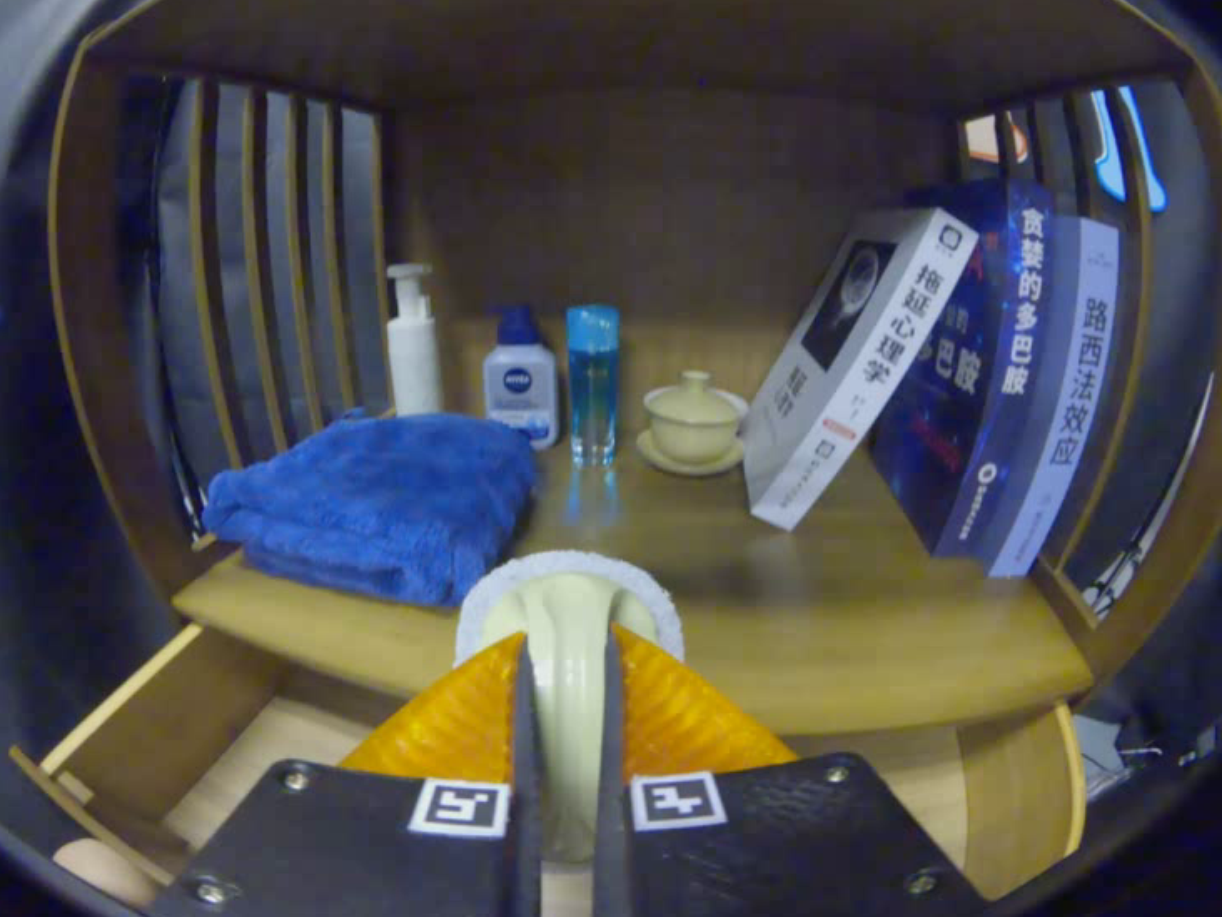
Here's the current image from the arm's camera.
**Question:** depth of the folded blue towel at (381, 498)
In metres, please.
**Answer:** ~0.273 m

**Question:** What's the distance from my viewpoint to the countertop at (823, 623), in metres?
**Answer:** ~0.249 m

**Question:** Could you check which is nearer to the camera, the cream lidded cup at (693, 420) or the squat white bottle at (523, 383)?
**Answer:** the cream lidded cup

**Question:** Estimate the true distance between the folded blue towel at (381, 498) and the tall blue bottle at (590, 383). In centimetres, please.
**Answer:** ~19.3 cm

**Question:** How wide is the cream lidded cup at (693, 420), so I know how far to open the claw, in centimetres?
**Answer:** ~6.7 cm

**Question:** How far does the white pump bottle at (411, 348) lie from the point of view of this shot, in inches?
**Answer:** ~17.0 in

